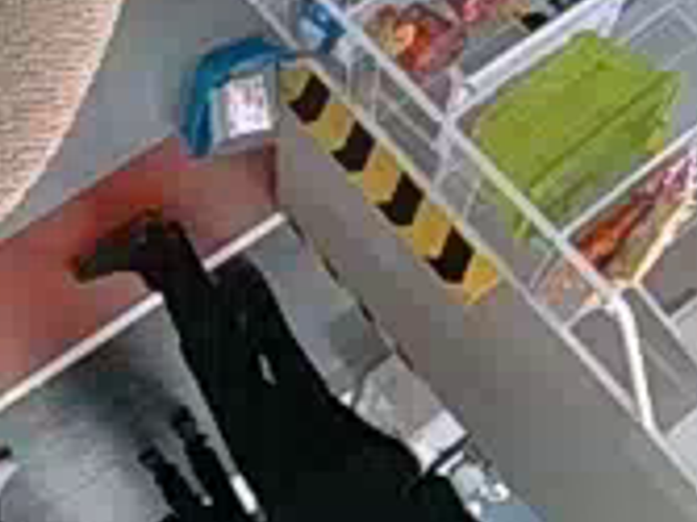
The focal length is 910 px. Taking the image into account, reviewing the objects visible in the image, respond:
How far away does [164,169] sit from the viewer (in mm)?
2421

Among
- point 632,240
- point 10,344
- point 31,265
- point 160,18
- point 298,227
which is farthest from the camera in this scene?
point 298,227

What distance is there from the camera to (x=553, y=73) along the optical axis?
165.9 centimetres

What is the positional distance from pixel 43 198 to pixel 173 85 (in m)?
0.413

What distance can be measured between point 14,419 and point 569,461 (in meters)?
1.861

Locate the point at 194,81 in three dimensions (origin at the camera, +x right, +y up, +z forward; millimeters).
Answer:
(-377, 435, 2156)

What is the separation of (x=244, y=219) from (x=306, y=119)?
0.736m

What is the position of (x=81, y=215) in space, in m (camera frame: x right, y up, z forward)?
(-0.700, 0.120, 2.308)

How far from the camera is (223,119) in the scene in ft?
7.174

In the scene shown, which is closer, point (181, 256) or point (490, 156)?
point (490, 156)

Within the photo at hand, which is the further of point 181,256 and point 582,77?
point 181,256

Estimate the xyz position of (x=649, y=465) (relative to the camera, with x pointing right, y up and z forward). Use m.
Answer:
(0.650, -0.447, 2.067)

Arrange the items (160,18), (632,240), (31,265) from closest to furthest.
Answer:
(632,240), (160,18), (31,265)

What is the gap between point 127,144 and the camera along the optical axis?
2.181 m

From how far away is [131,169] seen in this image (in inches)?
90.79

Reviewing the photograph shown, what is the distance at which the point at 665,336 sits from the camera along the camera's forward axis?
2.200m

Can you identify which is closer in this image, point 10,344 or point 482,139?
point 482,139

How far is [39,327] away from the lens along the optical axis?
8.709 ft

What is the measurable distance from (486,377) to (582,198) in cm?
89.6

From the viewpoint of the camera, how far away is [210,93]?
213.4 cm

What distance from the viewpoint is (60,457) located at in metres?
3.743

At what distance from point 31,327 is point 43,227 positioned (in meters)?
0.517

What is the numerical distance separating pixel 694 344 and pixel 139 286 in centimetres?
164.6
